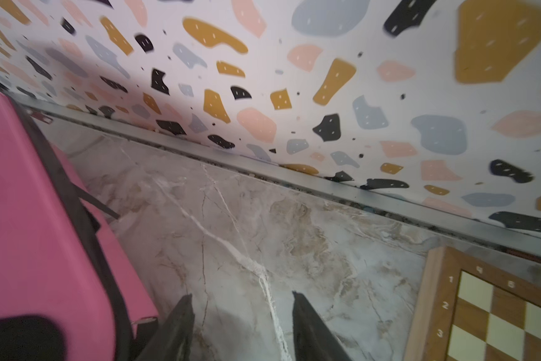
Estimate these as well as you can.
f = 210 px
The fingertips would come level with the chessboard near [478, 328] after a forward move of 5.8cm.
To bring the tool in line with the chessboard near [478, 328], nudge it right.
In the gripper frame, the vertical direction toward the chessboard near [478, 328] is down.
